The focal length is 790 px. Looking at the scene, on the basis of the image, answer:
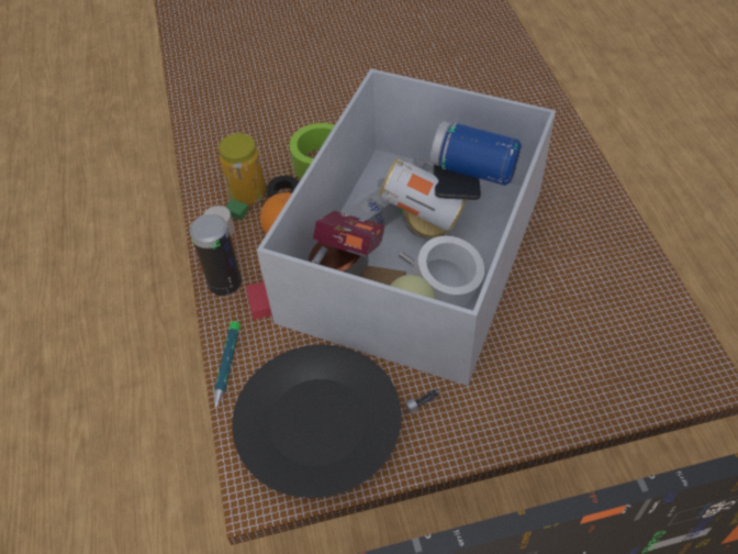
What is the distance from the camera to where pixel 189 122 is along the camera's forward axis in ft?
4.749

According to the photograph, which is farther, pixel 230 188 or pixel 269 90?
pixel 269 90

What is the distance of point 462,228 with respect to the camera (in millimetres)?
1262

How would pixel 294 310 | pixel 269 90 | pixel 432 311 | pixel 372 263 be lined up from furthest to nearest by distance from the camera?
pixel 269 90 > pixel 372 263 > pixel 294 310 > pixel 432 311

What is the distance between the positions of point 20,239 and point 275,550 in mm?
1335

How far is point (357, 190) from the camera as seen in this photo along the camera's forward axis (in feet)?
4.335

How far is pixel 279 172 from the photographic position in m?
1.360

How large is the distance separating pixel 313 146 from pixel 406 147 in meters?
0.167

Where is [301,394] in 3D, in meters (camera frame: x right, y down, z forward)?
(-0.093, 0.162, 1.087)

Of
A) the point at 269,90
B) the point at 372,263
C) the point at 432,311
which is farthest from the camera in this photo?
the point at 269,90

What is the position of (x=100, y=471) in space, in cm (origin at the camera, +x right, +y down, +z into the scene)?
(-68.6, 49.5, 201.4)

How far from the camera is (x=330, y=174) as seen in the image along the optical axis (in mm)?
1195

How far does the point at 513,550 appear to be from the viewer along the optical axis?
0.728 m

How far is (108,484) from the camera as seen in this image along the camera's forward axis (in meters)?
1.991

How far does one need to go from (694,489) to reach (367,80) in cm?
78.3

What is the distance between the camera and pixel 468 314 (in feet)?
3.148

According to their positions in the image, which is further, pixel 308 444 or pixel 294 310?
pixel 294 310

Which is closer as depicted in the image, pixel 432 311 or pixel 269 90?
pixel 432 311

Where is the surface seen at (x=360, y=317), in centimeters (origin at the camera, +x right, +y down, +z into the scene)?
(-1.1, 5.4, 105.9)

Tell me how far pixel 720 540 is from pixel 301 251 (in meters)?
0.668

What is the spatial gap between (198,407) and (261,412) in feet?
3.630

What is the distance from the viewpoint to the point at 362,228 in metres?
1.107

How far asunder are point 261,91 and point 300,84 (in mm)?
75
